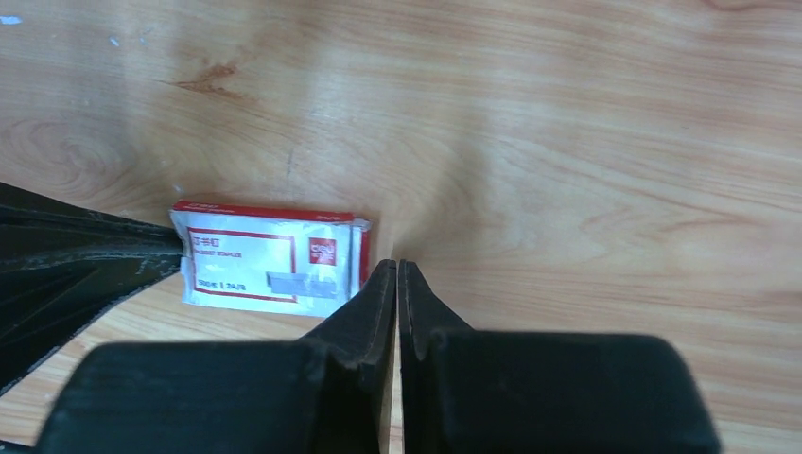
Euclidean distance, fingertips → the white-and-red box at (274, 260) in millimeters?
39 mm
